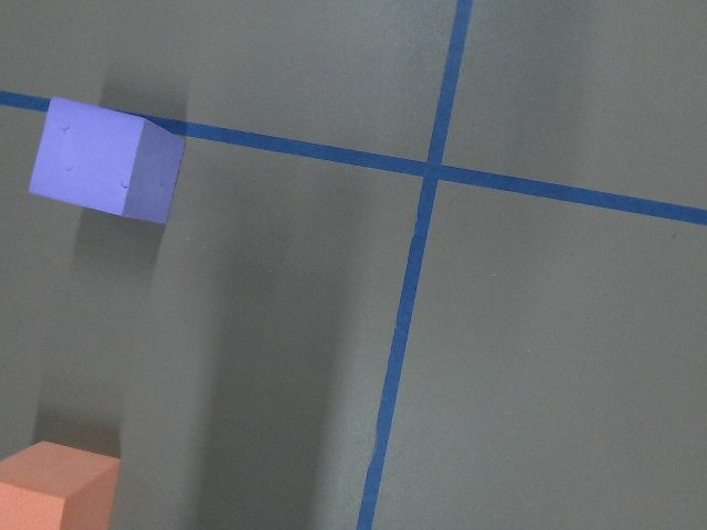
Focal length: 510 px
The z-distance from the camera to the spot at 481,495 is 34.6 centimetres.
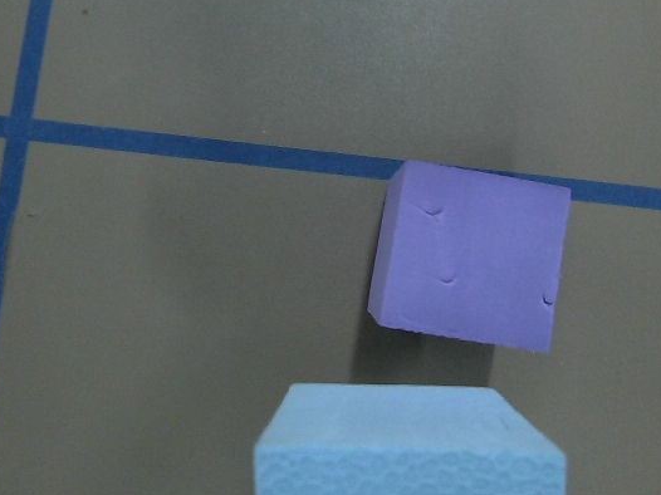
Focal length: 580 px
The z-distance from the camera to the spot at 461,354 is 26.3 centimetres.
